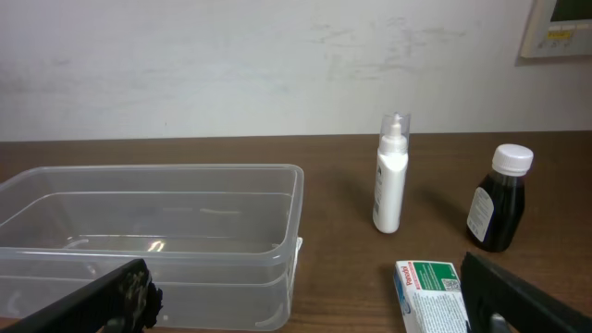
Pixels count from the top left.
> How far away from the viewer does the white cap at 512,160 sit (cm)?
The white cap at 512,160 sits about 27.5 centimeters away.
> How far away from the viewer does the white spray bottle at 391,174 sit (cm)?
The white spray bottle at 391,174 sits about 31.0 centimeters away.
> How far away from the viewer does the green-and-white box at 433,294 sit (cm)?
The green-and-white box at 433,294 sits about 24.3 centimeters away.
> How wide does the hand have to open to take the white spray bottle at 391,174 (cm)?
Close to 2.9 centimeters.
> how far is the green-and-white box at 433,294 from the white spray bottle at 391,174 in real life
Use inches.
Just about 4.6 inches.
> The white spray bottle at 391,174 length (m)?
around 0.138 meters
